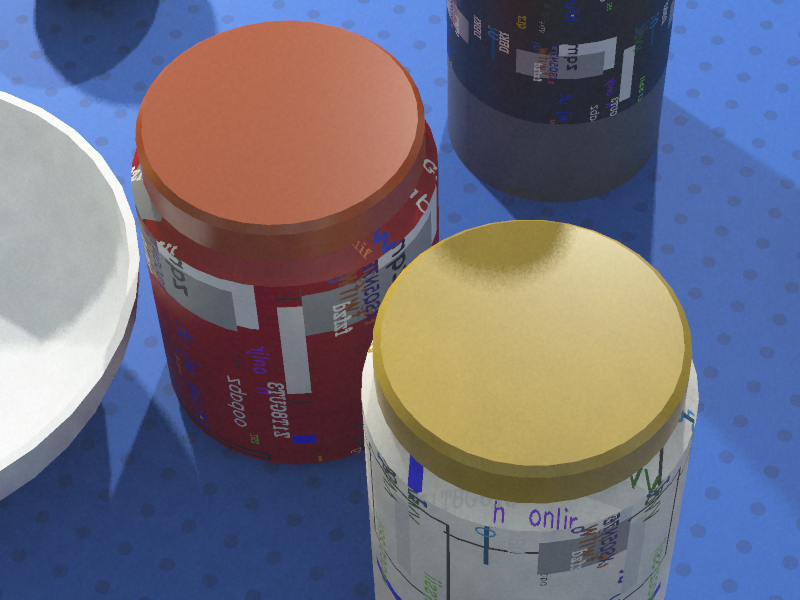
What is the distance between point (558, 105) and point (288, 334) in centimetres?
14.0

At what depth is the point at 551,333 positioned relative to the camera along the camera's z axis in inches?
18.00

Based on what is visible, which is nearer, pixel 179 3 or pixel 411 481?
pixel 411 481

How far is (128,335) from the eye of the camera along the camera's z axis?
0.581 m

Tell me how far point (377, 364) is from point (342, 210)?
7.7 centimetres

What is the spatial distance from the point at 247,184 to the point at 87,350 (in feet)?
0.377

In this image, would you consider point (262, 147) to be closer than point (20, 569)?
Yes

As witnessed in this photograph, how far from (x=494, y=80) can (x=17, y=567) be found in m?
0.218

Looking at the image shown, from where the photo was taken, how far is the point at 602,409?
0.444 meters

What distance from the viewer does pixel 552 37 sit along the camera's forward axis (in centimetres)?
60.9

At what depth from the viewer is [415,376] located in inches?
17.74

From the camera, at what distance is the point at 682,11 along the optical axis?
72.8 centimetres

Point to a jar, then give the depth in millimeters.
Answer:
[280, 227], 518 millimeters

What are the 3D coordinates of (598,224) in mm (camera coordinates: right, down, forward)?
(68, -26, 666)

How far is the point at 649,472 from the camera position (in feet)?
1.488

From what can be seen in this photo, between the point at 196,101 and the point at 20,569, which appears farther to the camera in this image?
the point at 20,569

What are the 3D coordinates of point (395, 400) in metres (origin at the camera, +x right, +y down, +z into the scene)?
(-0.001, 0.023, 0.448)

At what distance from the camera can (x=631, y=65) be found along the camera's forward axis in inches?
24.70
